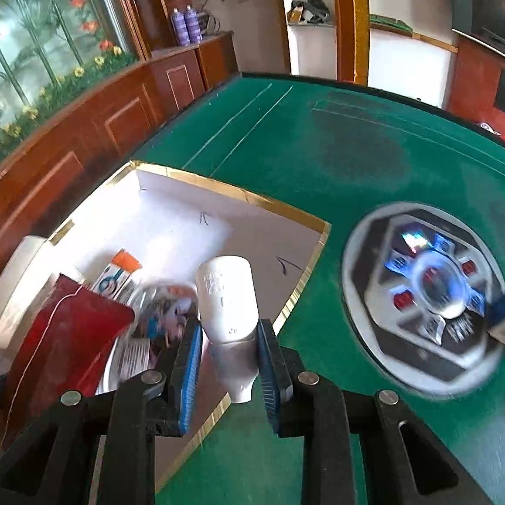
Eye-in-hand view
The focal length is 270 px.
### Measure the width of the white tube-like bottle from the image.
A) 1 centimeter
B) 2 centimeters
B

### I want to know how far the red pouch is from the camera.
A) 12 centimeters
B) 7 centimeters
A

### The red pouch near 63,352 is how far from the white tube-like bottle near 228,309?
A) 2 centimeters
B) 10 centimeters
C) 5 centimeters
B

